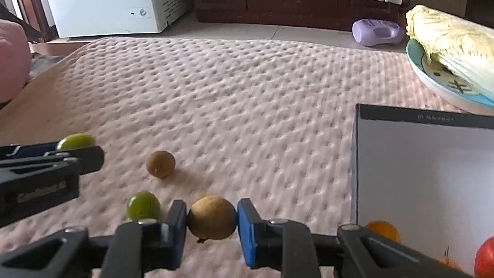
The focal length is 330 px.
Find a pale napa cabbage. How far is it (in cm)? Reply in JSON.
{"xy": [472, 55], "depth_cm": 29.5}
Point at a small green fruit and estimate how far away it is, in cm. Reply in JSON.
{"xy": [143, 206], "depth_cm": 24.6}
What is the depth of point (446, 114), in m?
0.25
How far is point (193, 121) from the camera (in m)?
0.36
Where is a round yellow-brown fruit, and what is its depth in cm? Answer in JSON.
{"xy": [212, 217], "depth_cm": 12.8}
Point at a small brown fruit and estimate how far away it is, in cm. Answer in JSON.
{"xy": [161, 163], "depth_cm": 28.9}
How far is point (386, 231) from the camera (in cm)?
18.2
